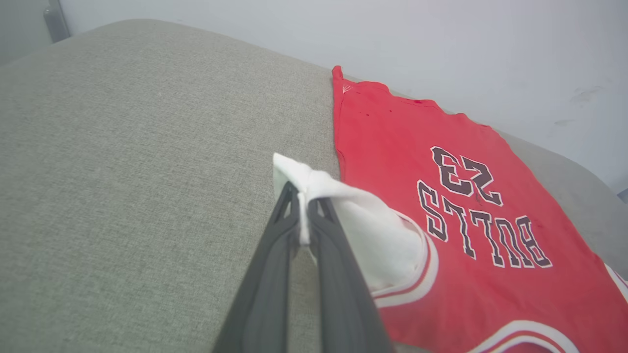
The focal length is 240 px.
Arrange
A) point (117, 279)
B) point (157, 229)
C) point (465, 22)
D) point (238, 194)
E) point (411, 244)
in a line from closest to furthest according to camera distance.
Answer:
point (411, 244) < point (117, 279) < point (157, 229) < point (238, 194) < point (465, 22)

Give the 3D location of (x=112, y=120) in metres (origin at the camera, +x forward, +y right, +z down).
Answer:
(0.223, -0.192, -0.047)

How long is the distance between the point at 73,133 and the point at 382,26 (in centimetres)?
61.7

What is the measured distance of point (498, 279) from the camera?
22.0cm

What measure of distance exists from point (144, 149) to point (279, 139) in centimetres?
12.6

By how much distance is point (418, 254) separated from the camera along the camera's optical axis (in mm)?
130

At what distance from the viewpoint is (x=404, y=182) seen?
0.890 feet

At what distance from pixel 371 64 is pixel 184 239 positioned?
0.623m

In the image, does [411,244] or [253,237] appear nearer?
[411,244]

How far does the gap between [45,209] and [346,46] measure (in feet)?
2.079

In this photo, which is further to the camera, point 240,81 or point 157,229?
point 240,81

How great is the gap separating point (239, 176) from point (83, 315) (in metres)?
0.137

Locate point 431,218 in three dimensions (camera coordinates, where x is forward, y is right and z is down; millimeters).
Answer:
(245, 122, 50)

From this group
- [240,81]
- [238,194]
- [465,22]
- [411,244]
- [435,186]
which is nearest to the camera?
[411,244]

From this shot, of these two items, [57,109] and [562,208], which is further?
[562,208]

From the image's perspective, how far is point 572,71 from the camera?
0.590 m

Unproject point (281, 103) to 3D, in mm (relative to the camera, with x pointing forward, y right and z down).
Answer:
(309, -41, -85)

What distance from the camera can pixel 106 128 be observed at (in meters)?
0.216

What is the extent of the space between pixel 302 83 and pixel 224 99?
13.3 cm

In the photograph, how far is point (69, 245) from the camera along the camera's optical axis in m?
0.155

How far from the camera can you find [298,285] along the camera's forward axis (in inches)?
6.99

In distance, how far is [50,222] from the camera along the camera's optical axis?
0.522ft

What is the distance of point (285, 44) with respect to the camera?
24.58 inches
